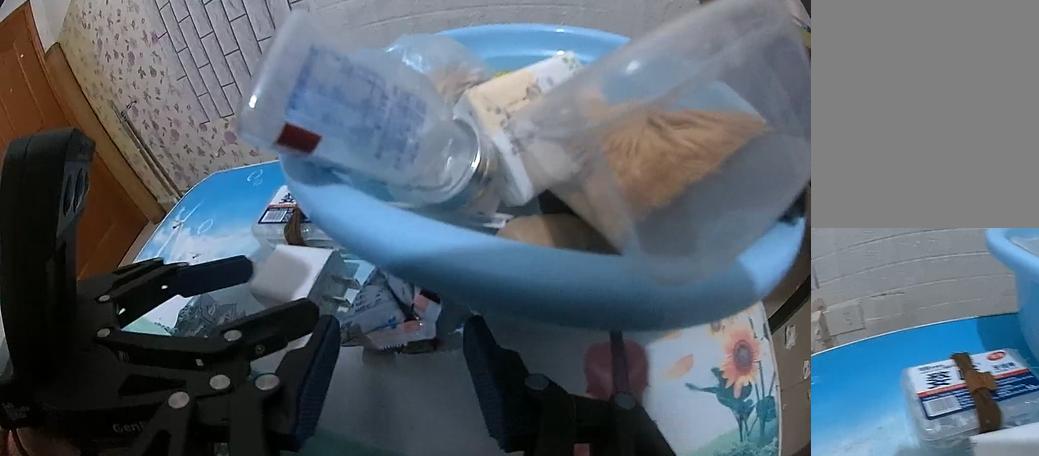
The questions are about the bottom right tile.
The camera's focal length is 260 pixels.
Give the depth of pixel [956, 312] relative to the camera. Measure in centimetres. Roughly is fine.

78 centimetres

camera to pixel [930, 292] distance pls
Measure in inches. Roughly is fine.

29 inches

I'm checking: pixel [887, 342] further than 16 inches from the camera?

no

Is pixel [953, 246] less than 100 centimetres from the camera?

yes

